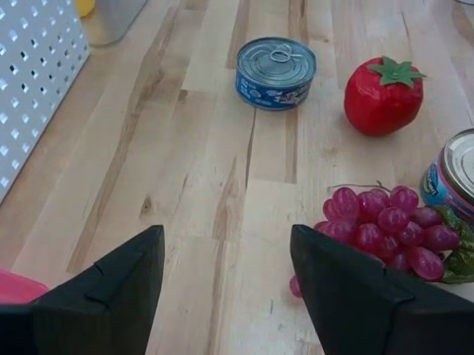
If you stuck a marker halfway between the blue-labelled tin can near (275, 59) and the red tomato near (385, 85), which side of the marker would the red tomato near (385, 85) be on, left or right? Right.
If every pixel's x is replaced by the image width minus x, which side of the blue-labelled tin can near (275, 59) does the red tomato near (385, 85) land on, left or right? Left.
